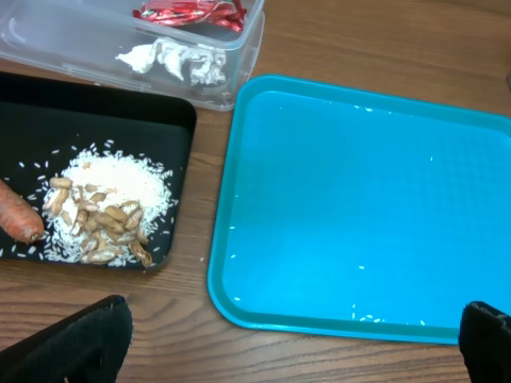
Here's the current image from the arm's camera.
Q: What lateral offset do the fingertips have to make up to be aligned with the black tray at (25, 116)?
A: 11.6 inches left
Q: Please find the distance between the carrot at (20, 221) and the gripper's fingertips.
A: 12.6 inches
Q: How far must I translate sideways so my jaws align with the teal tray at (386, 218)?
A: 4.1 inches right
Q: I want to know how far the black tray at (25, 116) is from the camera.
A: 14.6 inches
Q: How far ahead along the tool axis is the teal tray at (386, 218) from the TCP?
A: 10.9 inches
